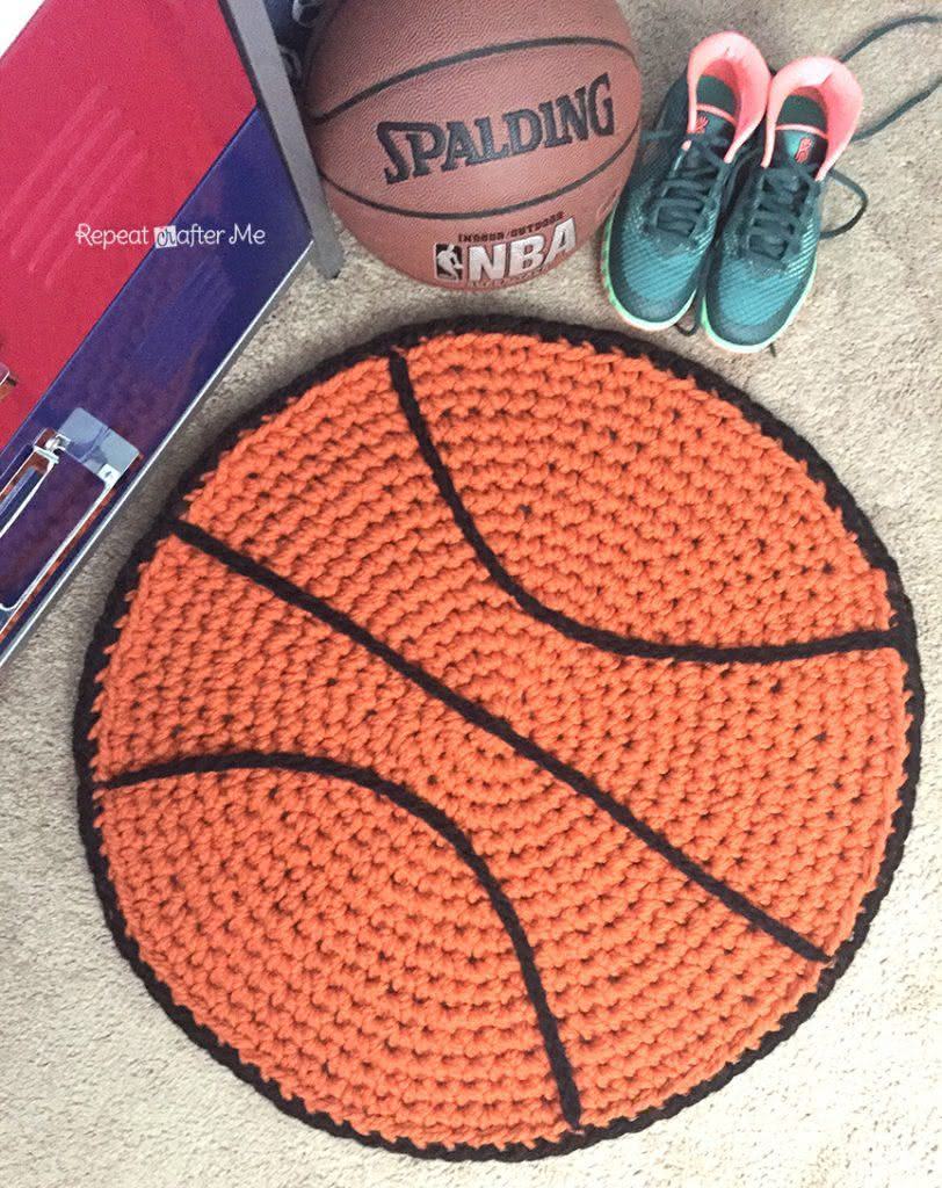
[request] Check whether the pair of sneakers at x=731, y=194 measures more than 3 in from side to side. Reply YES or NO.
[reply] YES
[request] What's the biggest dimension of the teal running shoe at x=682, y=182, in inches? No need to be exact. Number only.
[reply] 10
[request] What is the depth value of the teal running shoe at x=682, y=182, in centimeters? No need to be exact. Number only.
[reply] 135
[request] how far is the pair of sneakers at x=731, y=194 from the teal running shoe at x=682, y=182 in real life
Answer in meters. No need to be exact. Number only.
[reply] 0.05
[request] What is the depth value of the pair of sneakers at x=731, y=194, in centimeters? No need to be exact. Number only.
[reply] 138
